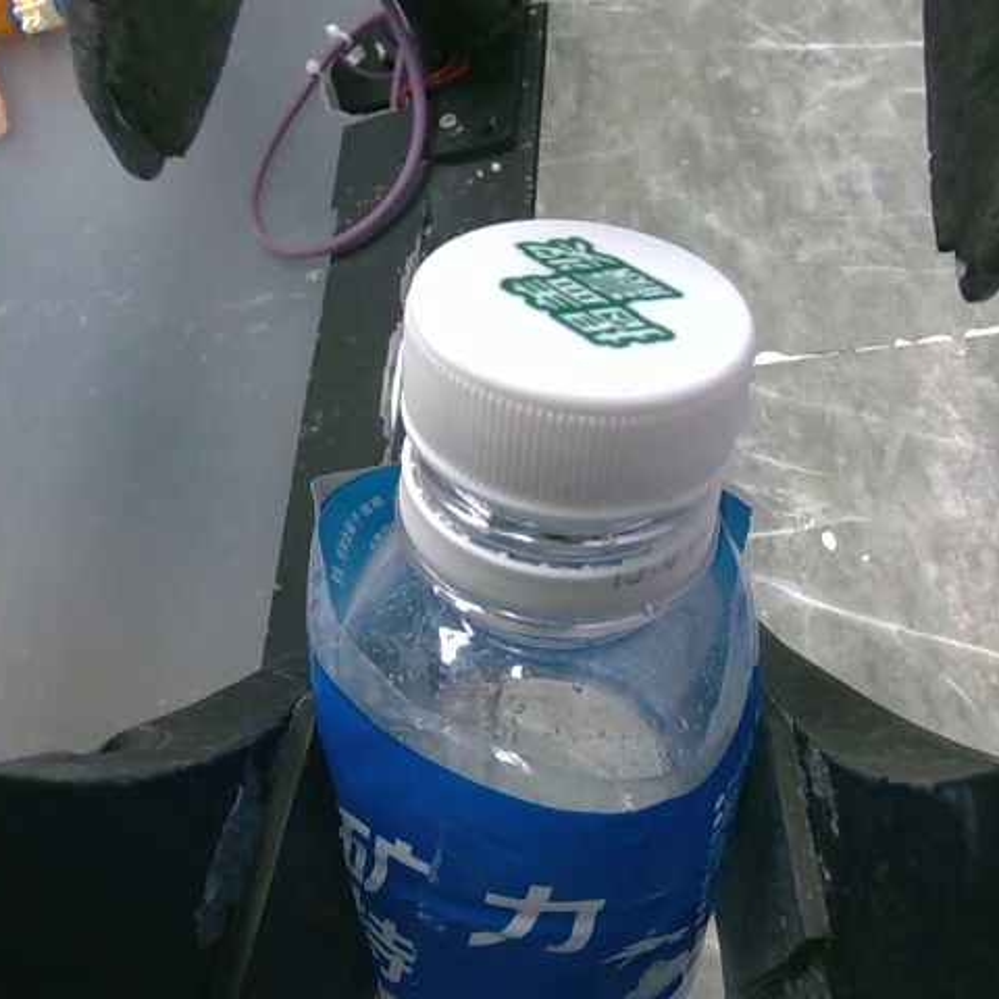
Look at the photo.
[request] will need to grip the white bottle cap at (579, 352), how wide is it
[reply] Width-wise, the white bottle cap at (579, 352) comes in at 2.7cm.
[request] Distance of the white bottle cap at (579, 352) from the lens?
[reply] Along the camera's viewing axis, the white bottle cap at (579, 352) is 6.0cm out.
